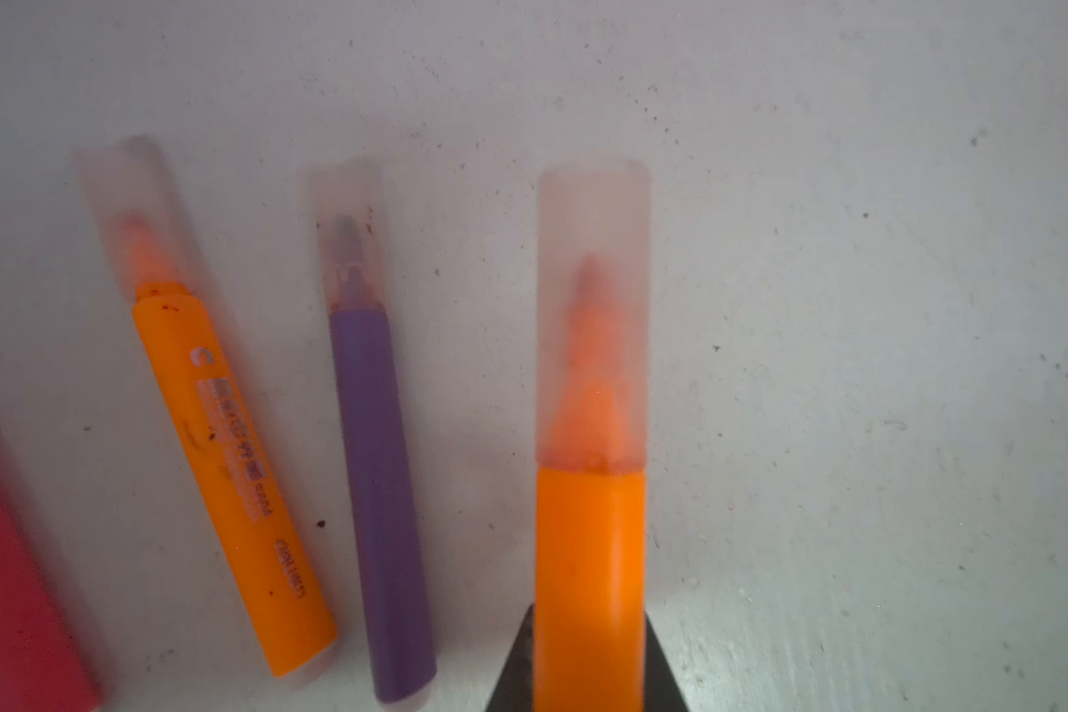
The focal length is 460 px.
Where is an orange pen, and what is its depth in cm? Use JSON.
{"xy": [122, 172], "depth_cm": 12.8}
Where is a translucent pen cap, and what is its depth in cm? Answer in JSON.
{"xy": [348, 220], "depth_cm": 12.7}
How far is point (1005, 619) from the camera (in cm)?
14.9
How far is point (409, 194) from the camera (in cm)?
13.8
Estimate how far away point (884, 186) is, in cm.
15.8
